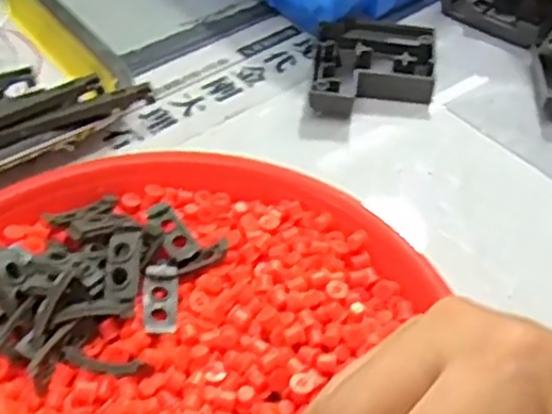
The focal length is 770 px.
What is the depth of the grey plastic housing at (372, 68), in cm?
47.5
